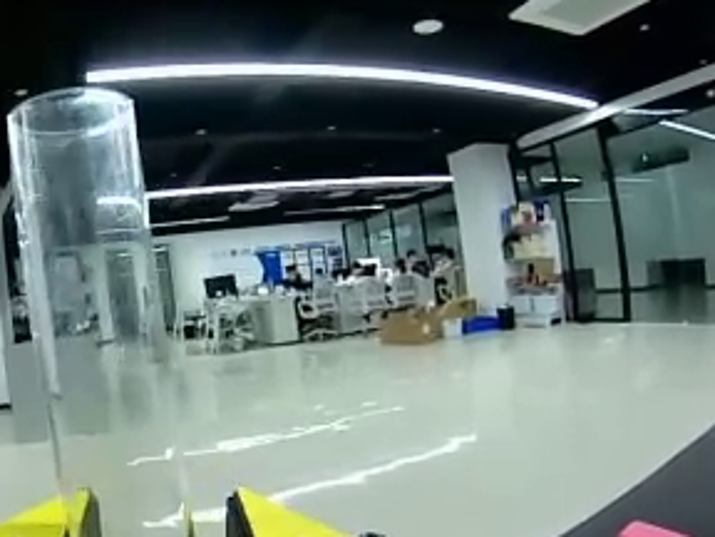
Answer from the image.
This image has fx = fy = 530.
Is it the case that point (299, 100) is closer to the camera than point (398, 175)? Yes
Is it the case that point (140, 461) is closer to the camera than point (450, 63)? Yes
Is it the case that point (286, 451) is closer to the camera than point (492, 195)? Yes
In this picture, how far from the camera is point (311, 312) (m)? 5.78 meters
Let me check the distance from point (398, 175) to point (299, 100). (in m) 1.65 meters
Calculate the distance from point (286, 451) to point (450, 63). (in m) 3.64 meters
